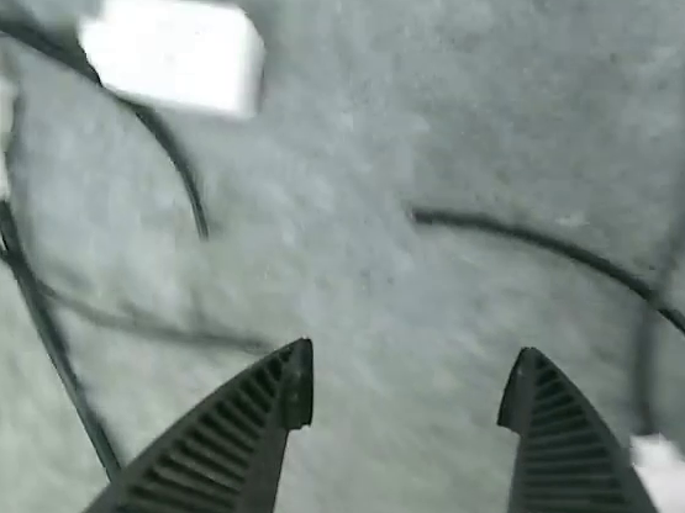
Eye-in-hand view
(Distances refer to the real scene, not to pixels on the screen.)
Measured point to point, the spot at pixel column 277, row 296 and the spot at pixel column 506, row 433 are 0.097 metres apart.
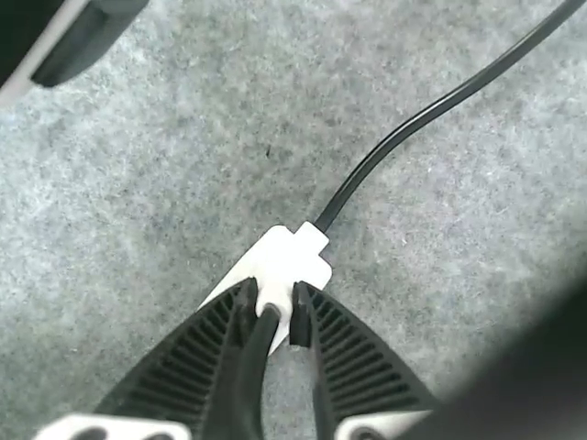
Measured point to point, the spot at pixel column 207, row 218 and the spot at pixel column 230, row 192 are 0.013 metres apart.
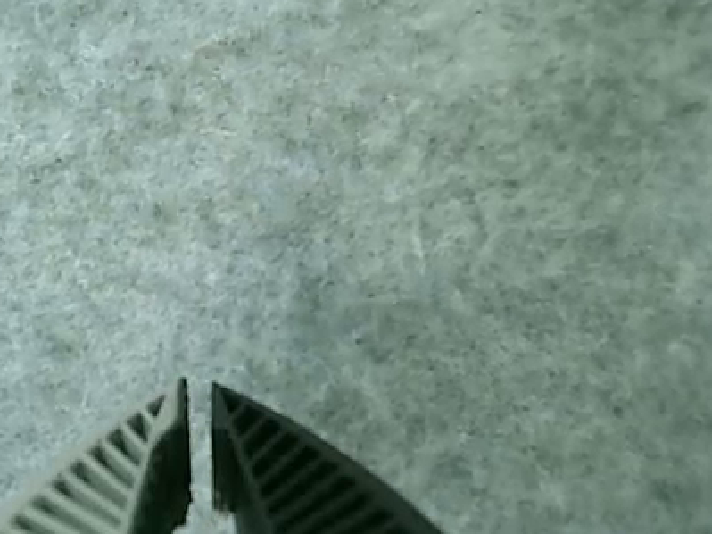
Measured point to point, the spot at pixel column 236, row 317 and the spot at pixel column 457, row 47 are 0.063 metres apart.
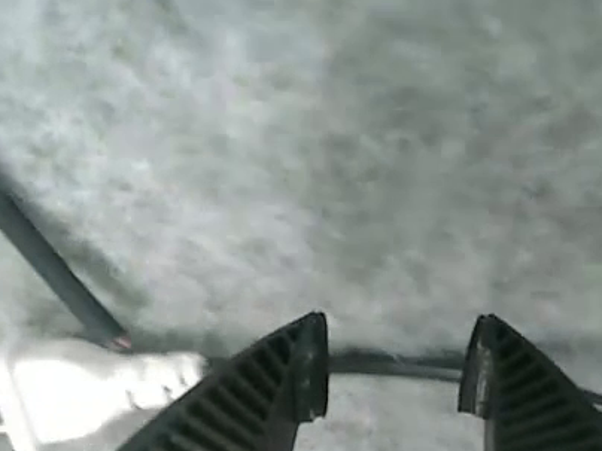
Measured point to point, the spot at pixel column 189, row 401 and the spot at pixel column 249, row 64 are 0.057 metres apart.
